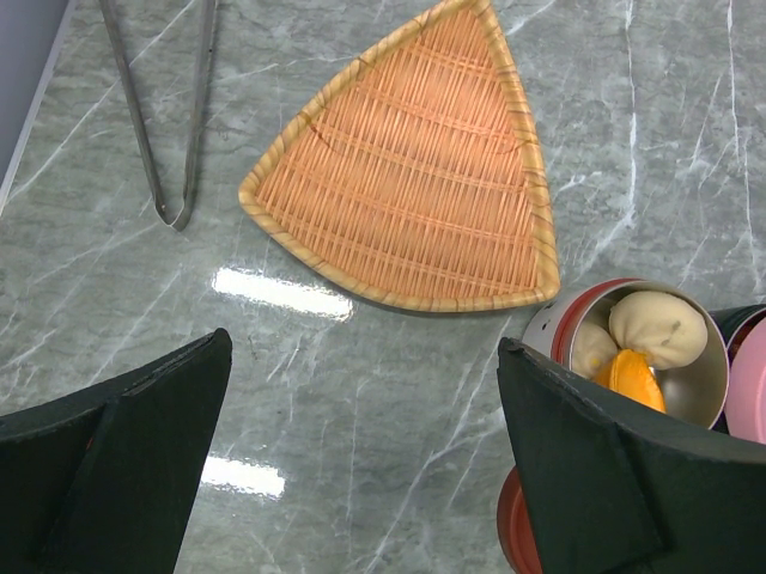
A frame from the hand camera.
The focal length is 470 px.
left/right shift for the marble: Left 10 millimeters.
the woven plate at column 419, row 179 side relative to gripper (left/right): Right.
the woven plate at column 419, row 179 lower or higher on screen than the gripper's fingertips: Higher.
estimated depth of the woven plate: 359 millimeters.
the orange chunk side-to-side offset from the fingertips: Right 166 millimeters.
